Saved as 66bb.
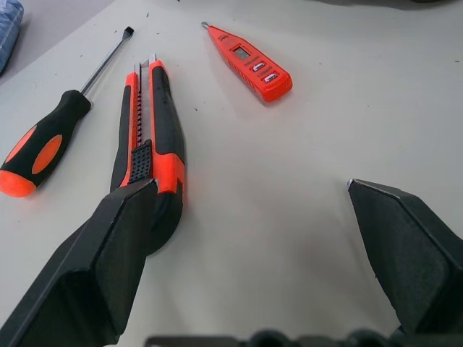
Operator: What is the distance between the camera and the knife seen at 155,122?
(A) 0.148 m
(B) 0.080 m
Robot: A
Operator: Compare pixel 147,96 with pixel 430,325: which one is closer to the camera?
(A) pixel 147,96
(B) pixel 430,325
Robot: B
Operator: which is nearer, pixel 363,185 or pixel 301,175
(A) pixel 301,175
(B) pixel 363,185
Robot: B
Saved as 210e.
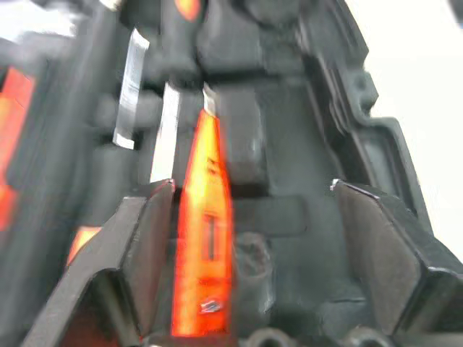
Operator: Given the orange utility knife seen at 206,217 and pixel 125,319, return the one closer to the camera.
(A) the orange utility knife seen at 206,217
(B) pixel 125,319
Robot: B
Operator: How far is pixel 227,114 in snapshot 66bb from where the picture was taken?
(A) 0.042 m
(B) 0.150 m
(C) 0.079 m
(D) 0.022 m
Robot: B
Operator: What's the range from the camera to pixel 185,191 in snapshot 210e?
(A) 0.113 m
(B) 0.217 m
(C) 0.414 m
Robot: A
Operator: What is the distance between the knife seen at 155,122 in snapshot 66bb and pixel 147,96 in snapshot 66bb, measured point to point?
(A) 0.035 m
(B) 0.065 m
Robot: A
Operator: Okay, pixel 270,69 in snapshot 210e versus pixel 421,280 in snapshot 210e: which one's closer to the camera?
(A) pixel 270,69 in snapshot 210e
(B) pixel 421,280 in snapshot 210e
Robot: B
